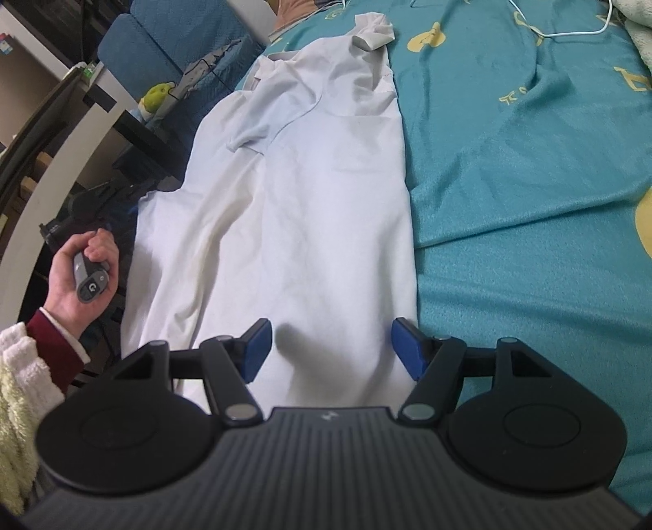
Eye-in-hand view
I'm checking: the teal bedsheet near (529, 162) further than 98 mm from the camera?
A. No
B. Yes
B
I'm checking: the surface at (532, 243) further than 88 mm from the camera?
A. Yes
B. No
A
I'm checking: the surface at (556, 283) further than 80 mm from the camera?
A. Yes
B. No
A
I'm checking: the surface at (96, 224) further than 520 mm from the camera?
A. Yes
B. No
B
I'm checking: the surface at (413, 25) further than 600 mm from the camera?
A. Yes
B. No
B
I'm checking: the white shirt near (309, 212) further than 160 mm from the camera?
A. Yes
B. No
A
